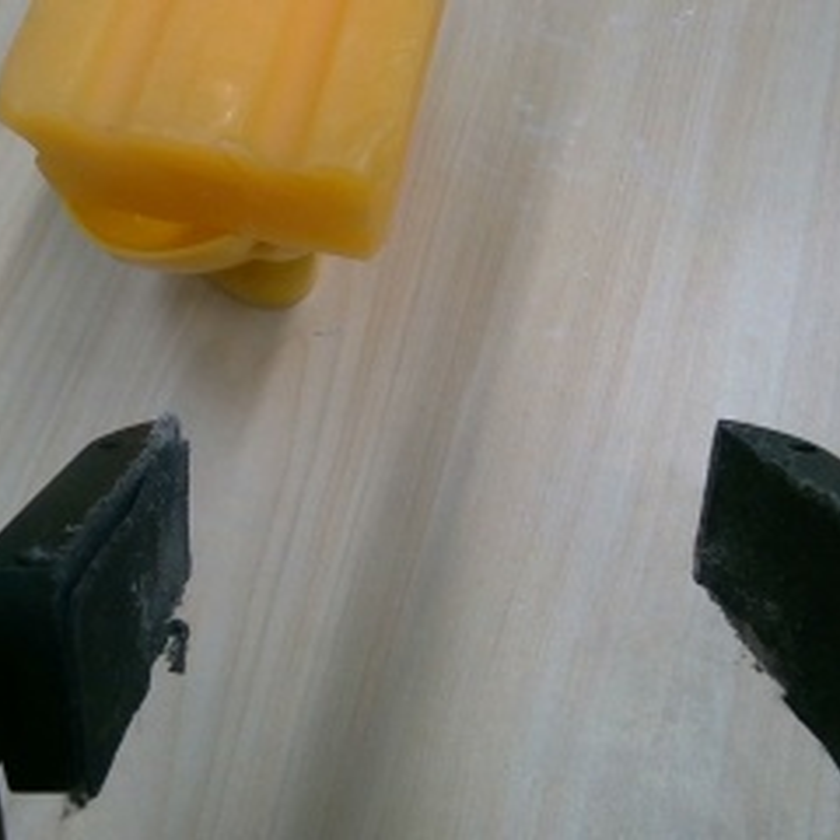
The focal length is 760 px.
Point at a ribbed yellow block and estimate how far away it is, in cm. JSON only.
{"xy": [211, 113], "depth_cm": 12.8}
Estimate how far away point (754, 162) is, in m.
0.225
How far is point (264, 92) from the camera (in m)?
0.129
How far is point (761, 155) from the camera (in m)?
0.226
